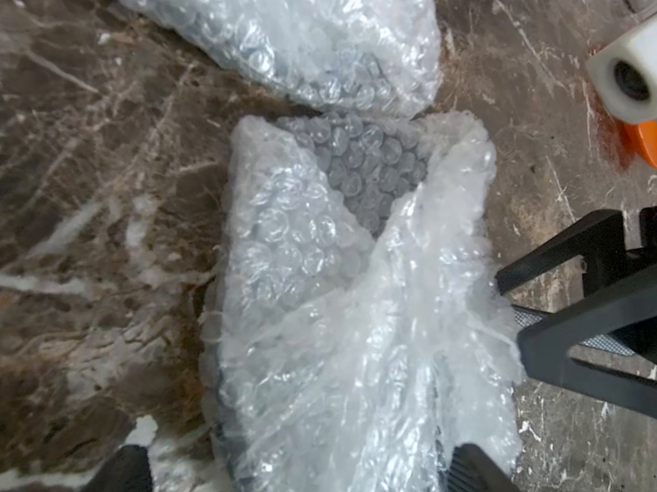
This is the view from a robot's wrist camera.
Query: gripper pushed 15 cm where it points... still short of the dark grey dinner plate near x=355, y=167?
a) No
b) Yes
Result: a)
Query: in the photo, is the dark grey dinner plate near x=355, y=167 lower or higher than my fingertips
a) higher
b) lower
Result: a)
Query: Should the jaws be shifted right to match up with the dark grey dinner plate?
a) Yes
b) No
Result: a)
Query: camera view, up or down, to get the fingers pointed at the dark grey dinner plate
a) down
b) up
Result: b)
